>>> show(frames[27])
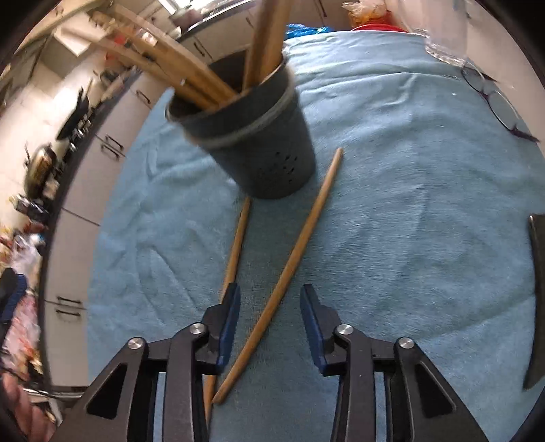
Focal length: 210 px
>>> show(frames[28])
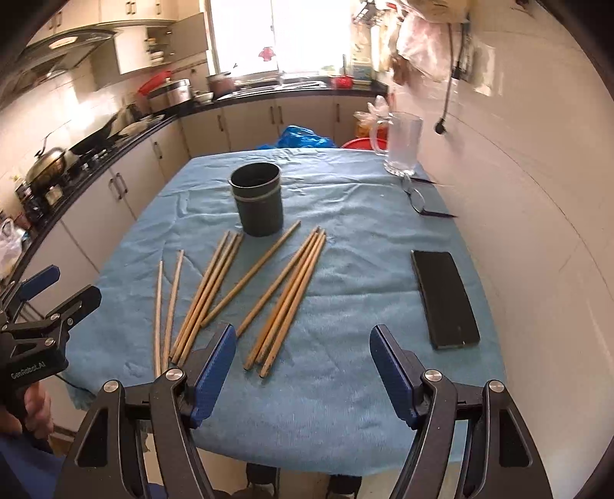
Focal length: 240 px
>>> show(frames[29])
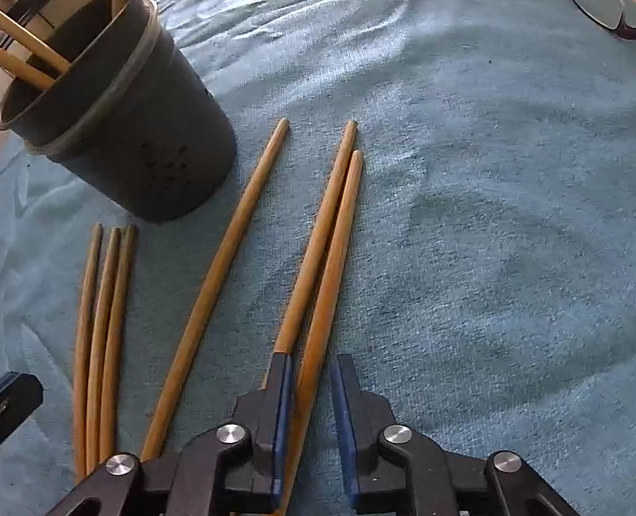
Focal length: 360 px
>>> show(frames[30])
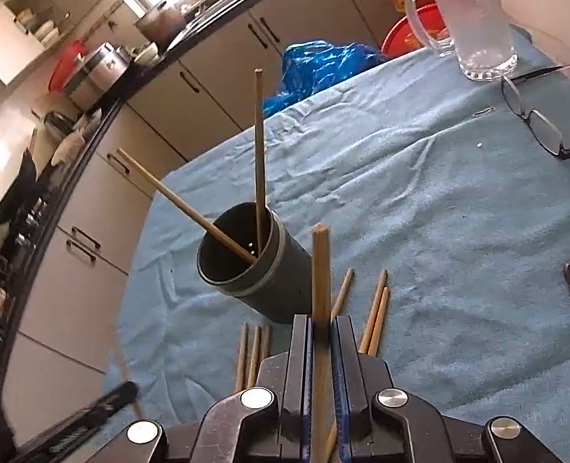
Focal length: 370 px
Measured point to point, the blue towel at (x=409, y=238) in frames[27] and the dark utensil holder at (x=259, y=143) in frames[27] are 4.6 inches apart.
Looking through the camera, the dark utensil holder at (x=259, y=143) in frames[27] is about 4.3 inches away.
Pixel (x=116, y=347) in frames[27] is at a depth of 7.5 inches.
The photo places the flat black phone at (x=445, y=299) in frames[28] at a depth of 10.9 inches.
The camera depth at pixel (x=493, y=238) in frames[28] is 15.8 inches.
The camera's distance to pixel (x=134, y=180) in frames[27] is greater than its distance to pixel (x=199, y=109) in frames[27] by 6.3 inches.
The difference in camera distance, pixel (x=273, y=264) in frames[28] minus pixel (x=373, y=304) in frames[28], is 2.1 inches.
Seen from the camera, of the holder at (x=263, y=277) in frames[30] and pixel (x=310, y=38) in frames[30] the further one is pixel (x=310, y=38) in frames[30].
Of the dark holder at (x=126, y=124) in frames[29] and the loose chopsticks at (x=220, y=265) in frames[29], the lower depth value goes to the dark holder.
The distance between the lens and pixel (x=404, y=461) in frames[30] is 2.5 inches.
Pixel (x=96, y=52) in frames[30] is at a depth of 54.6 inches.
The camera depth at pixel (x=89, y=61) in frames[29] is 3.4 inches.
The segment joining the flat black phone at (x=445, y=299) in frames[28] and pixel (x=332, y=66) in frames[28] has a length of 77.7 inches.
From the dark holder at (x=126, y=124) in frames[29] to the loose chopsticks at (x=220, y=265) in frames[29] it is 2.8 inches.
